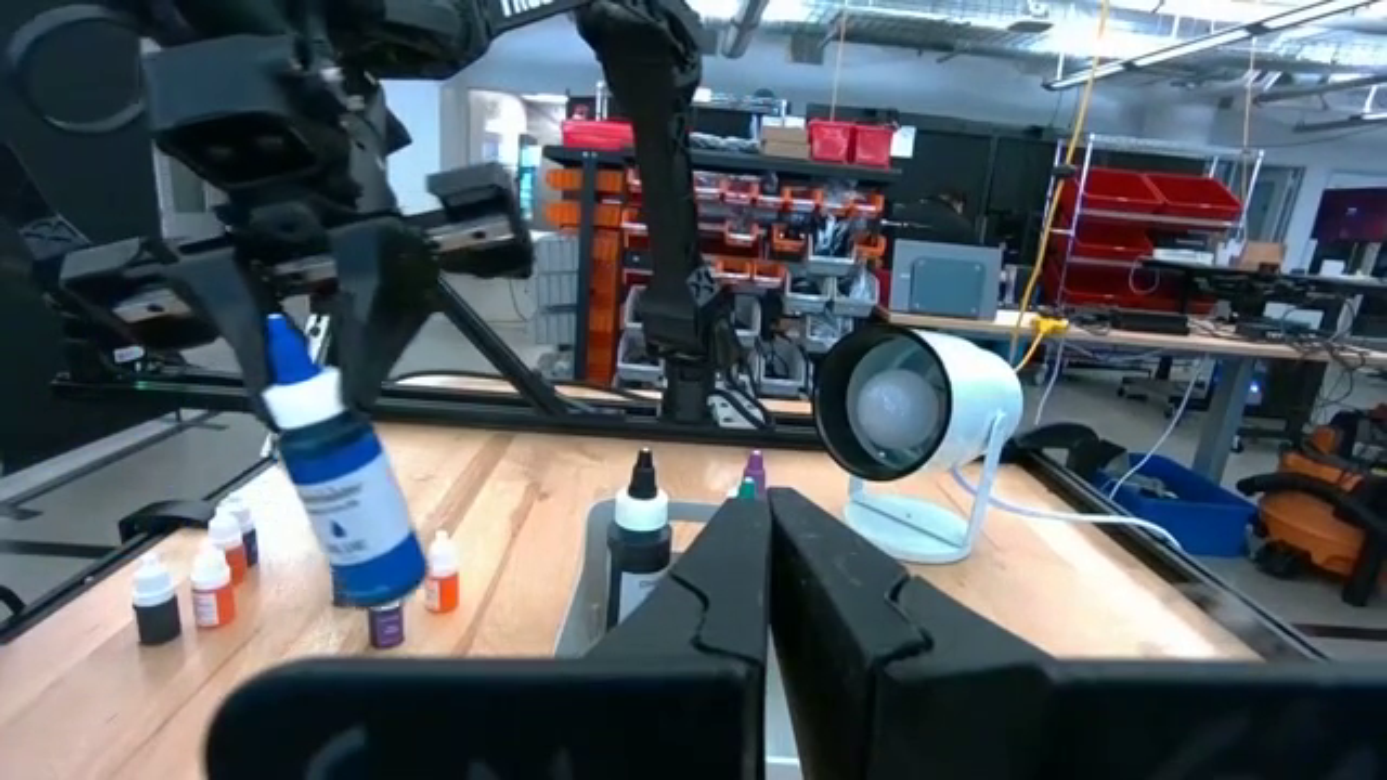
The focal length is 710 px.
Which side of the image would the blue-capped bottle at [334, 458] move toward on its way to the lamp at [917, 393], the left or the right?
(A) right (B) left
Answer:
(A)
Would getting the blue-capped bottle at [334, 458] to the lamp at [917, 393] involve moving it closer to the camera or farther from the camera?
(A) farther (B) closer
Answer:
(A)
